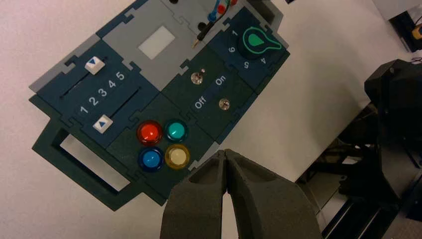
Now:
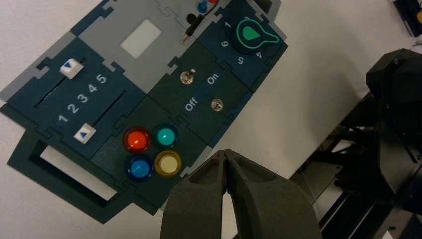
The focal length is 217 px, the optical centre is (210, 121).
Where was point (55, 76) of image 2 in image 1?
[80, 72]
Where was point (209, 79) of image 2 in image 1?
[217, 80]
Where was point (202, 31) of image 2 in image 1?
[212, 38]
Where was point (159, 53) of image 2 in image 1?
[173, 56]
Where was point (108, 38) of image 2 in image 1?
[128, 41]
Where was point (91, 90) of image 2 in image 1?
[110, 86]
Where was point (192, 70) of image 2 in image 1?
[202, 71]
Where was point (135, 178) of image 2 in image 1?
[146, 168]
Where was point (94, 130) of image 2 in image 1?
[111, 121]
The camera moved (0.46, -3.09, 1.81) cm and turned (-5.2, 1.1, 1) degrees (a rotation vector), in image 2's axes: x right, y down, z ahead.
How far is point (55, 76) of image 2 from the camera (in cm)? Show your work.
Same point in image 1: (80, 72)
Lens distortion: small
With the camera's turn undone = (80, 72) rotated by (5.2, -1.1, -1) degrees = (70, 53)
Disparity in y = 53 - 76 = -23 px
Pixels from centre = 53 - 121 = -68 px
Depth = (focal length * move down - pixels from centre * move ahead) / disparity = (217 * (-3.09) - (-68) * 1.81) / (-23) = (-670.53 - (-123.08)) / (-23) = -547.45 / (-23) = 23.8 cm
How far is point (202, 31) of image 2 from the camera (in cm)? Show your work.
Same point in image 1: (212, 38)
Lens distortion: small
With the camera's turn undone = (212, 38) rotated by (5.2, -1.1, -1) degrees = (206, 15)
Disparity in y = 15 - 31 = -16 px
Pixels from centre = 15 - 121 = -106 px
Depth = (focal length * move down - pixels from centre * move ahead) / disparity = (217 * (-3.09) - (-106) * 1.81) / (-16) = (-670.53 - (-191.86)) / (-16) = -478.67 / (-16) = 29.9 cm
